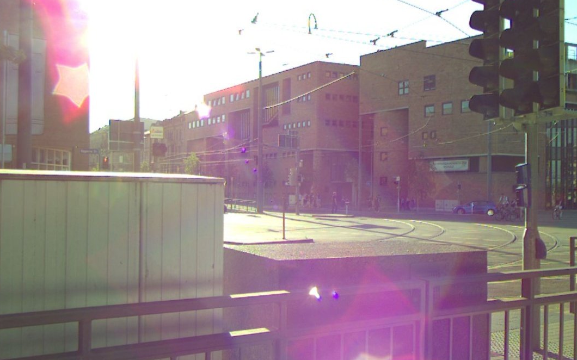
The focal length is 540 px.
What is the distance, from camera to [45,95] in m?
26.3

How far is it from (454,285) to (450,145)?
60.3 m

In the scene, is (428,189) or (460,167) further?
(460,167)

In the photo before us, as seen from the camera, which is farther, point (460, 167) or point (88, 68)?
point (460, 167)

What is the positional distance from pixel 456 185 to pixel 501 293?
60089 mm

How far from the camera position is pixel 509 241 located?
57.6 feet

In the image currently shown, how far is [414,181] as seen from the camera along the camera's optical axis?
62.9 m

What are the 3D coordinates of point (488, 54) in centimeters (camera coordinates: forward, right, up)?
(531, 194, 117)

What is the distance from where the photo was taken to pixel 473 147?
6464cm

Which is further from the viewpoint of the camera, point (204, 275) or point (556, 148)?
point (556, 148)

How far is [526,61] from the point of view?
4.84 m

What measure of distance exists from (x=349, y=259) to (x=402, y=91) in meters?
62.8

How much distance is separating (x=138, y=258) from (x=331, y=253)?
4.86 meters

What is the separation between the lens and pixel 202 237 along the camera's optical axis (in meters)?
18.4

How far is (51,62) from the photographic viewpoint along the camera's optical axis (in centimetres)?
2641

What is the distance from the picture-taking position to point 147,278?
30.6 feet

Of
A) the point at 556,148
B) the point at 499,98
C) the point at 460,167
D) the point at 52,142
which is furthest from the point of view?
the point at 460,167

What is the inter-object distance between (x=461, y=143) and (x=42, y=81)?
170 feet

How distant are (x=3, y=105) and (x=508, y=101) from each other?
2105 centimetres

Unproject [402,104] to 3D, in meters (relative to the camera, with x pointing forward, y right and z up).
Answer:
(73.00, 15.26, 9.68)

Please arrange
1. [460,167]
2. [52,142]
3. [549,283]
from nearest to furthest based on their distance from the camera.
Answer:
[549,283] → [52,142] → [460,167]

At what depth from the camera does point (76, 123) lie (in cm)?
2701

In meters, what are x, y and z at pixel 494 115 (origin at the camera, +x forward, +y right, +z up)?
(5.40, 2.03, 0.61)
